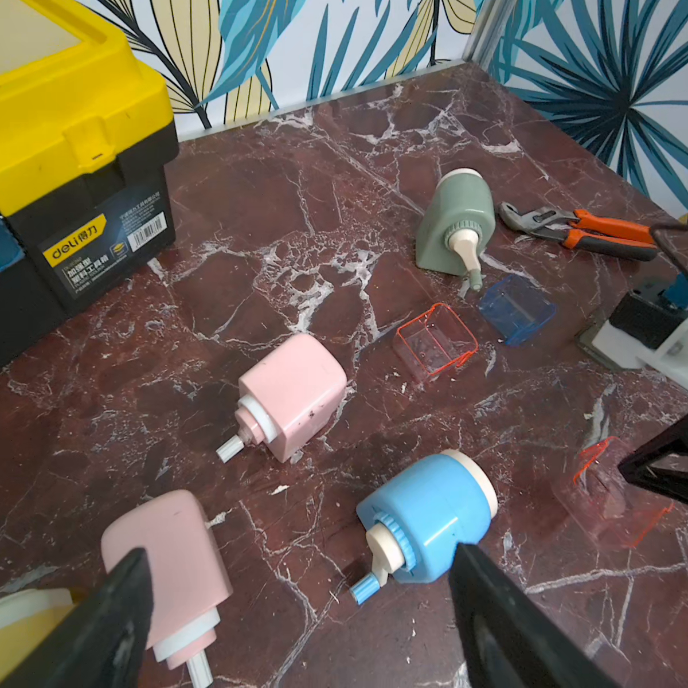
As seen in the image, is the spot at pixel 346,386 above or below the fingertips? In the image, the spot at pixel 346,386 is above the fingertips.
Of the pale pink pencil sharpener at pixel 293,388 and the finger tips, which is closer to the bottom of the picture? The finger tips are nearer the bottom of the picture than the pale pink pencil sharpener at pixel 293,388.
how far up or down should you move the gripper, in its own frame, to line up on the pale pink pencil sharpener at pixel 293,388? The gripper should go 0.06 m down.
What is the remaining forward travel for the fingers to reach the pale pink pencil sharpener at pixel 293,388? 0.16 m in the pointing direction.
